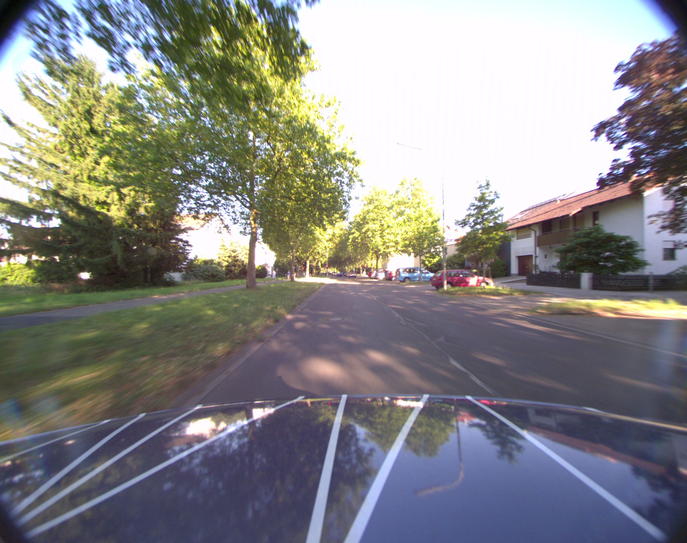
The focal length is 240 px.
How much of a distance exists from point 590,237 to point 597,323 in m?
12.4

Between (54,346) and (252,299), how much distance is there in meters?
7.40

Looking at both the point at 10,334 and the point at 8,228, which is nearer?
the point at 10,334

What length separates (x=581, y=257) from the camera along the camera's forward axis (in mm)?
15158

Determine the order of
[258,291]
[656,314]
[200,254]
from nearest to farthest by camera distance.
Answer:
1. [656,314]
2. [258,291]
3. [200,254]

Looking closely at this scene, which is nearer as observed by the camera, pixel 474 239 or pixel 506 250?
pixel 474 239

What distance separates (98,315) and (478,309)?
1343 centimetres

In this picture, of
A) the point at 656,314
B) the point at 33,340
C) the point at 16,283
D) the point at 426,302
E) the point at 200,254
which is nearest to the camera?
the point at 33,340

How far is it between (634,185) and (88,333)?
19403 millimetres

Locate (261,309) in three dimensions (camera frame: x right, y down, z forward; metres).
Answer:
(-3.29, 1.39, 9.54)

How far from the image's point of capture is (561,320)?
7.10m

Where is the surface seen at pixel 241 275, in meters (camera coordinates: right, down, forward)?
(-21.79, 0.17, 50.78)

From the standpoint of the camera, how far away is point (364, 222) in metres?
37.7

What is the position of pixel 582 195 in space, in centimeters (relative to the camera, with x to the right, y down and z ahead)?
(2298, -765, 2335)

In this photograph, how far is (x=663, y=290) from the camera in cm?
1273

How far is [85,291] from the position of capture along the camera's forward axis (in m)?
19.5

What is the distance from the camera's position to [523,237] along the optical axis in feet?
80.5

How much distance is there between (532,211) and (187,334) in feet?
123

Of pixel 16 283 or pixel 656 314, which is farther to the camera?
pixel 16 283

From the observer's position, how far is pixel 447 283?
16.7m

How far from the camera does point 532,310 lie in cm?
887

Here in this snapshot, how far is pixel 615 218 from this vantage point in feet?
56.8

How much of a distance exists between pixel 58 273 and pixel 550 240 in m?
40.5
